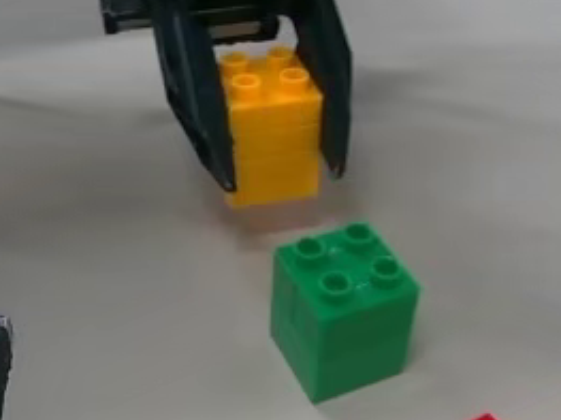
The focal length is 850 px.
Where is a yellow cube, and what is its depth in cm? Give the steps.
Position in the image: (271, 94)
Endpoints: (269, 52), (276, 201)
Span in pixels = sqrt((276 - 269)**2 + (201 - 52)**2) = 149 px
Actual span ~ 5.0 cm
Distance from the camera = focal length * actual span / span in pixels = 850 * 5.0 / 149 = 28.5 cm
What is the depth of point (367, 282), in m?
0.224
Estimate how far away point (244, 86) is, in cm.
26.8
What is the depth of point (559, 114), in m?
0.335
